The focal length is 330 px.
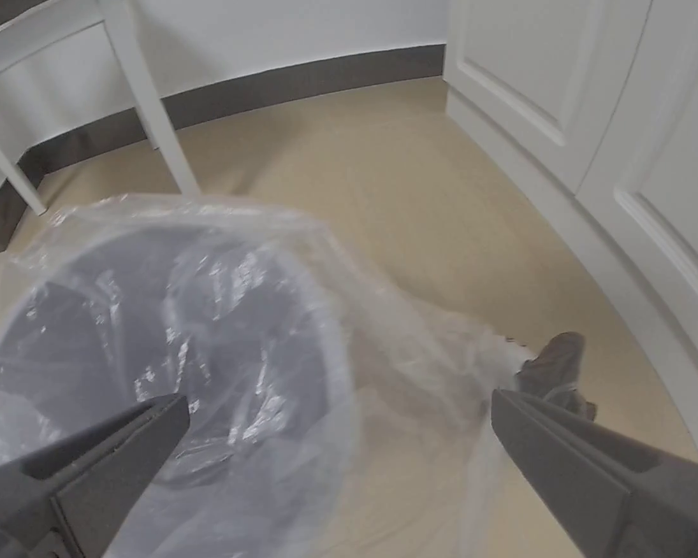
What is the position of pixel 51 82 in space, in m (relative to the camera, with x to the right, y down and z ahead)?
(-0.691, -0.430, 0.509)

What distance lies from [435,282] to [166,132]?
15.94 inches

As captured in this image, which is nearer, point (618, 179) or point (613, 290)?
point (618, 179)

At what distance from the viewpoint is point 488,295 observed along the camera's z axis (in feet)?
1.41

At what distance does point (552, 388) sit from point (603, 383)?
228mm

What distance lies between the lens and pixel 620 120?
0.28 metres

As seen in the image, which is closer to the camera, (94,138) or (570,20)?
(570,20)

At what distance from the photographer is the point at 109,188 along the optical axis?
1.993 feet

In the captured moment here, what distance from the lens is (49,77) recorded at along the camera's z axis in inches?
19.59

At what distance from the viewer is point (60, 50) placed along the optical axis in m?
0.46

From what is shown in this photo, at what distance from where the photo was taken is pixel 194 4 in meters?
0.51

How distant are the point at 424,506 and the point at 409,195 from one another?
44.1 cm

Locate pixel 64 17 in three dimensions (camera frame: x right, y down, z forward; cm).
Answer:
(-28.7, -25.1, 19.8)

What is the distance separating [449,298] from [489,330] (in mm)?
66

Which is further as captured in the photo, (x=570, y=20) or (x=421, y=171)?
(x=421, y=171)

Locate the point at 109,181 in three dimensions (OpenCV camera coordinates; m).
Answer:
(-0.544, -0.207, 0.623)

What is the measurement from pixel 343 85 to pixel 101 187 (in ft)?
2.10

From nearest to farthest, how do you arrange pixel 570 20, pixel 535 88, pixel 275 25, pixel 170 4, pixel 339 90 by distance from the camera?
pixel 570 20 → pixel 535 88 → pixel 170 4 → pixel 275 25 → pixel 339 90

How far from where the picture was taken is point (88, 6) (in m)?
0.21

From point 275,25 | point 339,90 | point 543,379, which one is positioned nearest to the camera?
point 543,379

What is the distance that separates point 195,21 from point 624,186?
0.82 metres

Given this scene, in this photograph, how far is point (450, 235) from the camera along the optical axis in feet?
1.60

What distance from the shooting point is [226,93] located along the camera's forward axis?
68.8 cm
